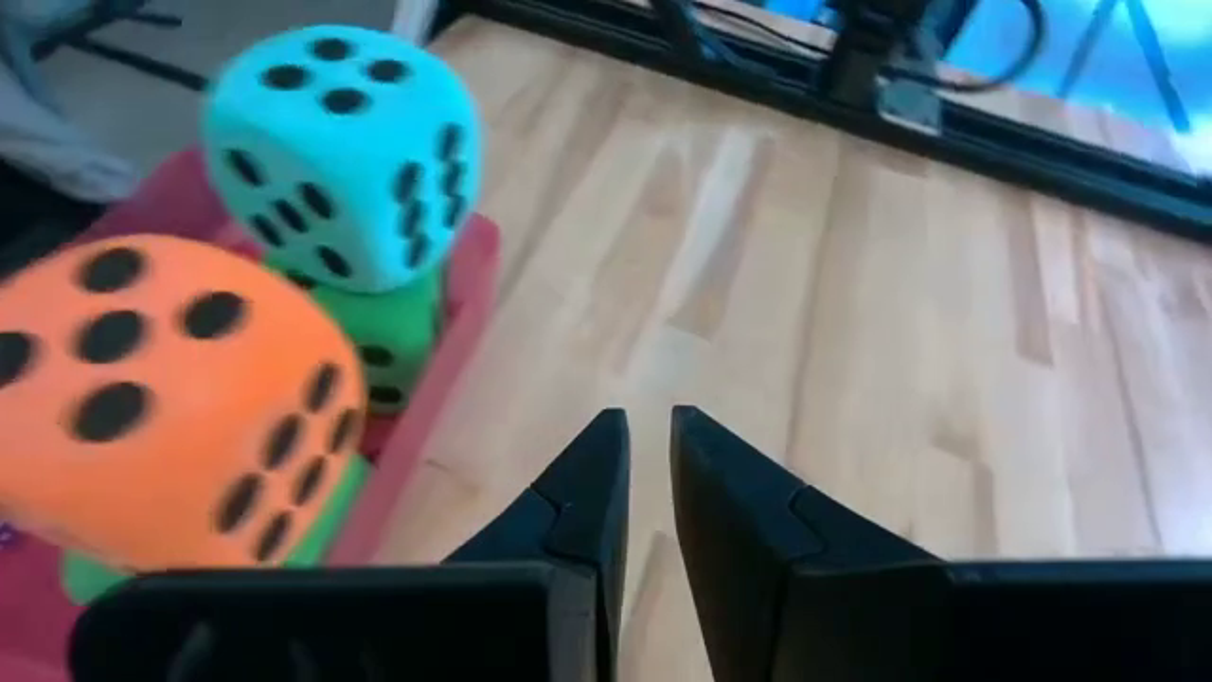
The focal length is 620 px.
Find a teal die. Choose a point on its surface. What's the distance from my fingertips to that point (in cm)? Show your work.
Where the fingertips would meet: at (662, 443), depth ≈ 10.9 cm
Teal die: at (343, 152), depth ≈ 21.3 cm
Ahead = object depth - fingertip depth = 21.3 - 10.9 = 10.4 cm
Right of the fingertips ≈ -10.0 cm
Down from the fingertips ≈ -8.3 cm
Total distance = √(ahead² + right² + down²) = √(10.4² + (-10.0)² + (-8.3)²) = 16.6 cm
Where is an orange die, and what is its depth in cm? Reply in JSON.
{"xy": [182, 391], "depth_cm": 15.0}
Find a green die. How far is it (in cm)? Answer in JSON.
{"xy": [389, 321], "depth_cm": 27.1}
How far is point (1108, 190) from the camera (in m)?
0.514
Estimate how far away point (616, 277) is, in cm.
40.7
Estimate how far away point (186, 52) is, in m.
1.885
